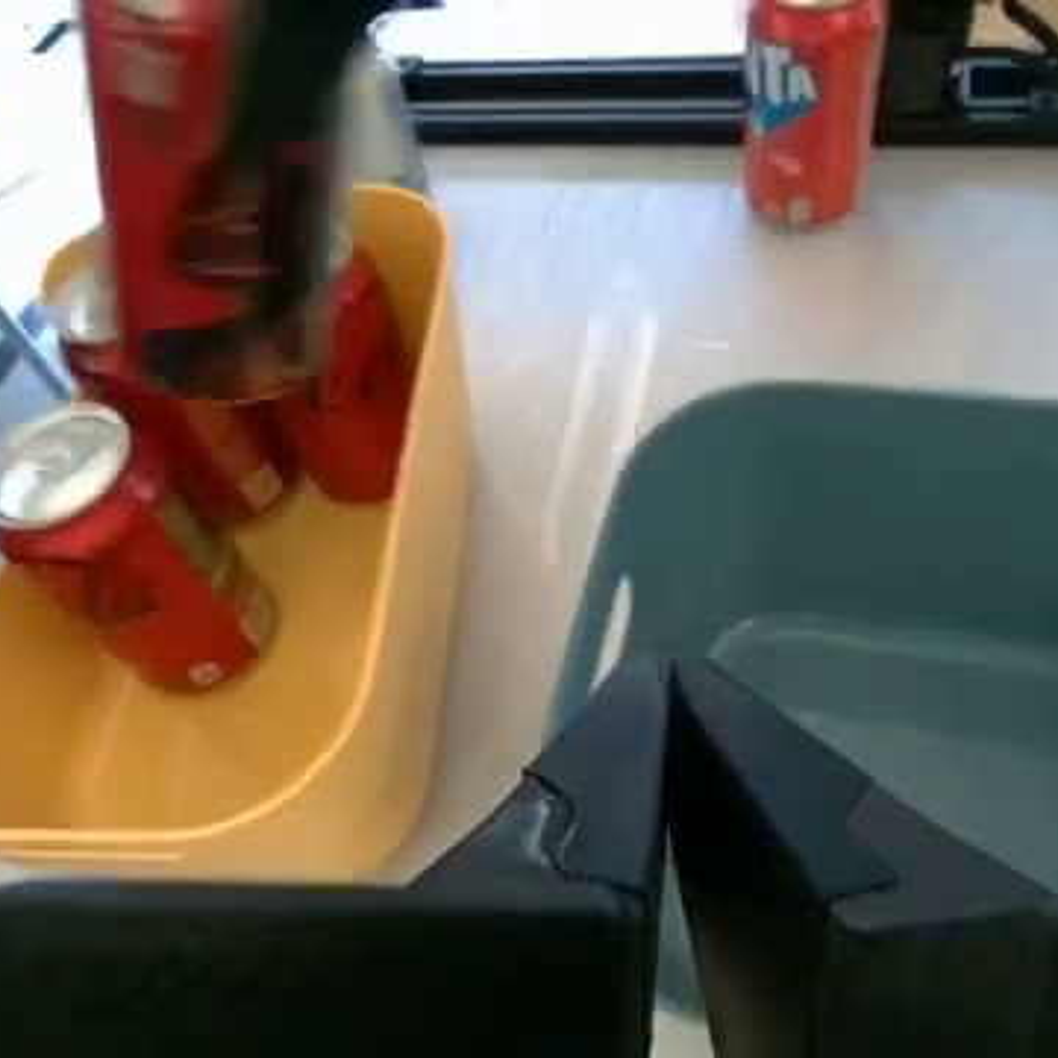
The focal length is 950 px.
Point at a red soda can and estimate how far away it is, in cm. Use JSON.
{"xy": [812, 60], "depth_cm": 43.6}
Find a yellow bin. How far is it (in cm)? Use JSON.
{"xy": [60, 768], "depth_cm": 37.8}
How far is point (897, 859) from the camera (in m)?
0.06
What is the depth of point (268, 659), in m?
0.41
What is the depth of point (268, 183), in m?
0.22
